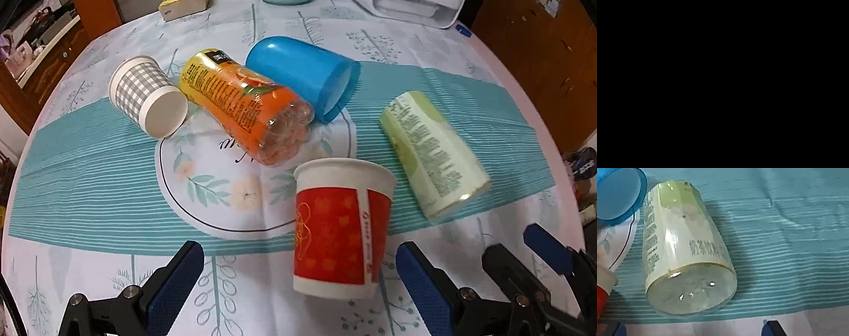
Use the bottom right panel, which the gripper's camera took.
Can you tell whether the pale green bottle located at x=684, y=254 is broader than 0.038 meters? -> Yep.
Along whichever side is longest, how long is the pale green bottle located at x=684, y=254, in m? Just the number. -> 0.113
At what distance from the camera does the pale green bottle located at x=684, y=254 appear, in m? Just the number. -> 0.160
